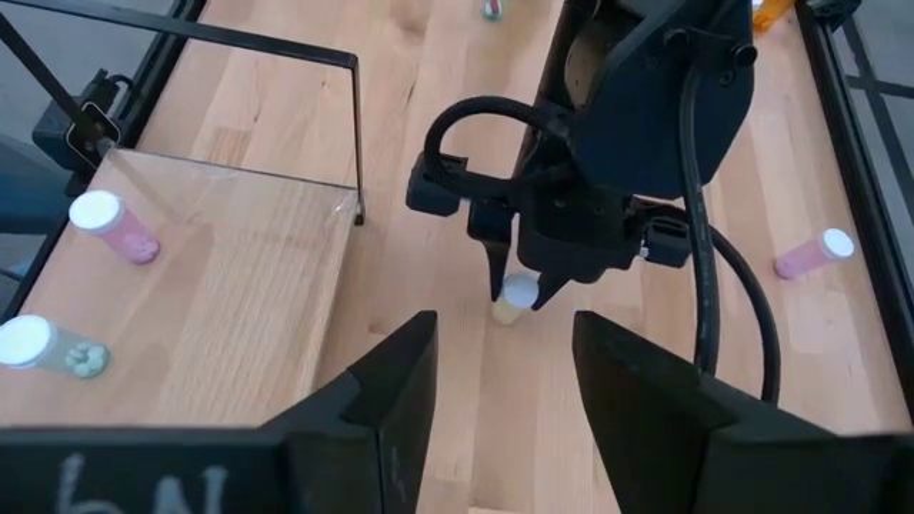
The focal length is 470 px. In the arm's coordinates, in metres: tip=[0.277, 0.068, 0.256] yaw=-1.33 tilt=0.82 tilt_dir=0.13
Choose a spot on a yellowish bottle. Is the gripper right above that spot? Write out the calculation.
Yellowish bottle: pixel (519, 294)
Spot straight below the gripper: (425, 435)
Error right in the picture ≈ 0.061 m
Error up in the picture ≈ 0.091 m
Picture right, in the arm's axes = (cos(yaw), sin(yaw)) = (cos(-1.33), sin(-1.33)) = (0.238, -0.971)
Picture up, in the arm's axes = (-sin(yaw), cos(yaw)) = (0.971, 0.238)
Move = error right × picture right + error up × picture up = 0.061 × (0.238, -0.971) + 0.091 × (0.971, 0.238) = (0.103, -0.038) m
Goal = tip + move = (0.277, 0.068) + (0.103, -0.038) = (0.380, 0.030) m
Length of the move = √(0.103² + (-0.038)²) = 0.110 m
Lined up (within 0.02 m)? 0.110 ≥ 0.02, so no
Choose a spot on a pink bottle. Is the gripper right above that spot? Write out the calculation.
Pink bottle: pixel (103, 216)
Spot straight below the gripper: (425, 435)
Error right in the picture ≈ -0.202 m
Error up in the picture ≈ 0.109 m
Picture right, in the arm's axes = (cos(yaw), sin(yaw)) = (cos(-1.33), sin(-1.33)) = (0.238, -0.971)
Picture up, in the arm's axes = (-sin(yaw), cos(yaw)) = (0.971, 0.238)
Move = error right × picture right + error up × picture up = -0.202 × (0.238, -0.971) + 0.109 × (0.971, 0.238) = (0.058, 0.222) m
Goal = tip + move = (0.277, 0.068) + (0.058, 0.222) = (0.335, 0.290) m
Length of the move = √(0.058² + 0.222²) = 0.229 m
Lined up (within 0.02 m)? 0.229 ≥ 0.02, so no
